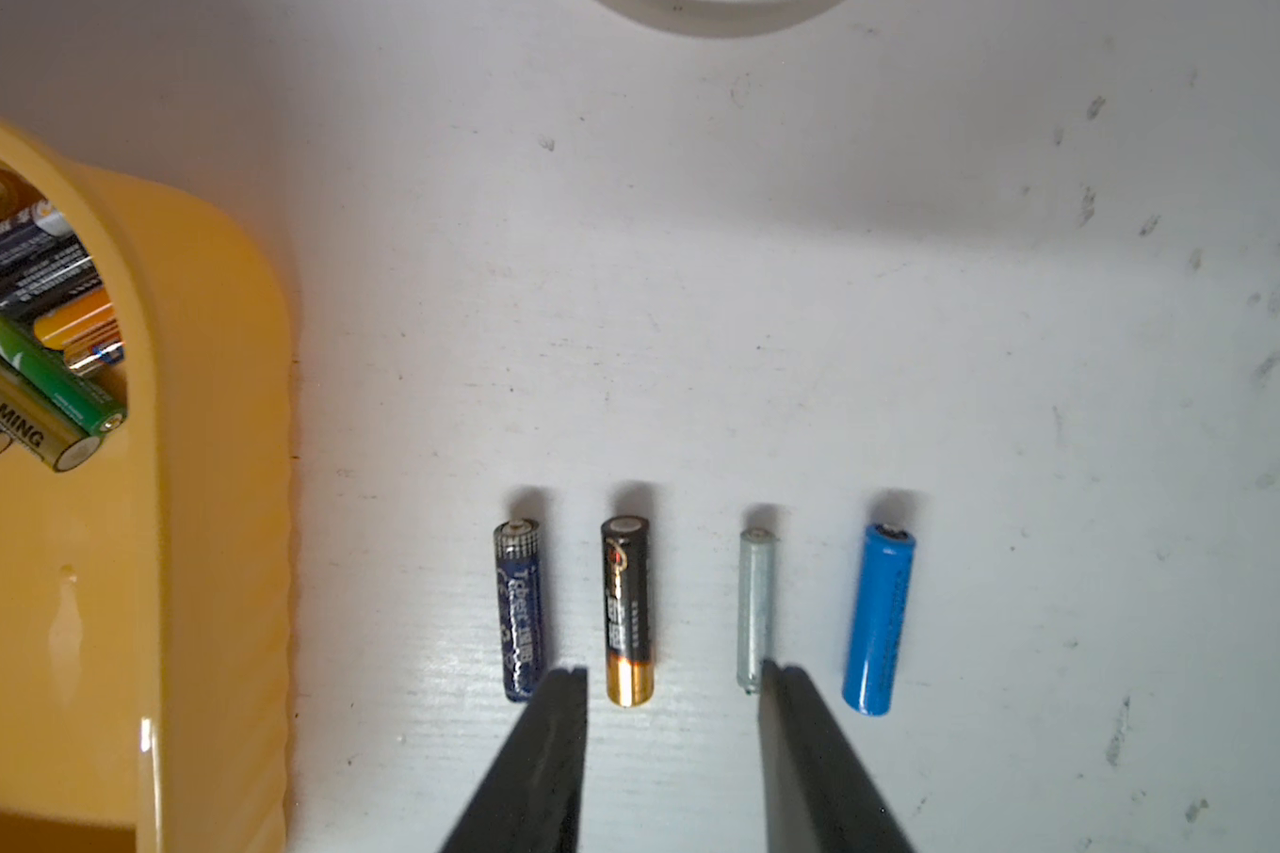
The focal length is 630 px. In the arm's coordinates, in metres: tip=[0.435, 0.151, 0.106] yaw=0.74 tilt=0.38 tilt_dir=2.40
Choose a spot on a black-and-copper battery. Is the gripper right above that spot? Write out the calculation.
Black-and-copper battery: pixel (623, 534)
Where the gripper would land: (677, 495)
Error right in the image: about -0.015 m
Error up in the image: about -0.007 m
Image right, in the arm's axes = (cos(yaw), sin(yaw)) = (cos(0.74), sin(0.74)) = (0.738, 0.674)
Image up, in the arm's axes = (-sin(yaw), cos(yaw)) = (-0.674, 0.738)
Move = error right * image right + error up * image up = -0.015 * (0.738, 0.674) + (-0.007) * (-0.674, 0.738) = (-0.006, -0.015) m
New position = tip + move = (0.435, 0.151) + (-0.006, -0.015) = (0.429, 0.136) m
Length of the move = sqrt((-0.006)^2 + (-0.015)^2) = 0.016 m
Lined up (within 0.02 m)? 0.016 < 0.02, so yes
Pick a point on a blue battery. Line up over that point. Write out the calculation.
Blue battery: pixel (887, 557)
Where the gripper would land: (677, 495)
Error right in the image: about 0.059 m
Error up in the image: about -0.012 m
Image right, in the arm's axes = (cos(yaw), sin(yaw)) = (cos(0.74), sin(0.74)) = (0.738, 0.674)
Image up, in the arm's axes = (-sin(yaw), cos(yaw)) = (-0.674, 0.738)
Move = error right * image right + error up * image up = 0.059 * (0.738, 0.674) + (-0.012) * (-0.674, 0.738) = (0.052, 0.031) m
New position = tip + move = (0.435, 0.151) + (0.052, 0.031) = (0.487, 0.182) m
Length of the move = sqrt(0.052^2 + 0.031^2) = 0.061 m
Lined up already (within 0.02 m)? 0.061 >= 0.02, so no
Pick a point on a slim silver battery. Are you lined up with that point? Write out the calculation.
Slim silver battery: pixel (755, 541)
Where the gripper would land: (677, 495)
Error right in the image: about 0.023 m
Error up in the image: about -0.010 m
Image right, in the arm's axes = (cos(yaw), sin(yaw)) = (cos(0.74), sin(0.74)) = (0.738, 0.674)
Image up, in the arm's axes = (-sin(yaw), cos(yaw)) = (-0.674, 0.738)
Move = error right * image right + error up * image up = 0.023 * (0.738, 0.674) + (-0.010) * (-0.674, 0.738) = (0.024, 0.008) m
New position = tip + move = (0.435, 0.151) + (0.024, 0.008) = (0.459, 0.159) m
Length of the move = sqrt(0.024^2 + 0.008^2) = 0.025 m
Lined up (within 0.02 m)? 0.025 >= 0.02, so no
